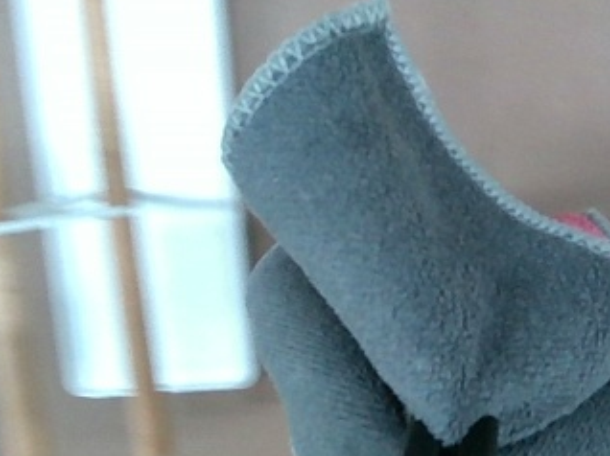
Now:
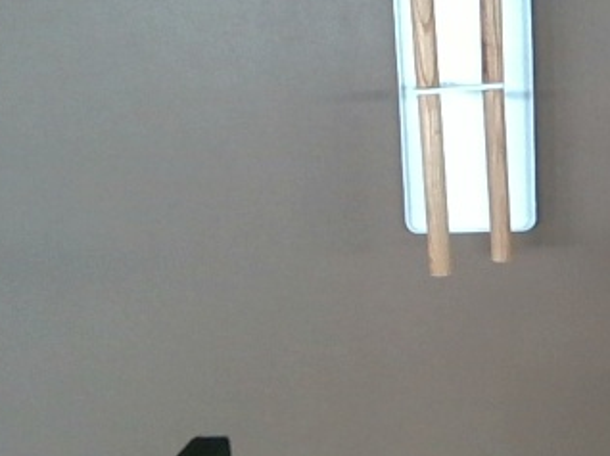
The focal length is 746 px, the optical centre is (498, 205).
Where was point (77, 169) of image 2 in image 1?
out of view
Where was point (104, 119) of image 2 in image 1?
out of view
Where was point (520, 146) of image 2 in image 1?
[221, 275]
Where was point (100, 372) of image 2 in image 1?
out of view
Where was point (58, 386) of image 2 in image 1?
out of view
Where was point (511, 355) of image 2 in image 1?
out of view
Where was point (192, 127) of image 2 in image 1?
out of view
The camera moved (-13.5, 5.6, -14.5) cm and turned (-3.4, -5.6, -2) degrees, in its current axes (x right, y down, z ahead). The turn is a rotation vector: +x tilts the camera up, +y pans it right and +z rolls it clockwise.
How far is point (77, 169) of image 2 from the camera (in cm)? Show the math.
In image 1: out of view, so can't triangulate
Estimated depth ≈ 61.4 cm
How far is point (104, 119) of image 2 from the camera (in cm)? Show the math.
In image 1: out of view, so can't triangulate
Estimated depth ≈ 60.5 cm
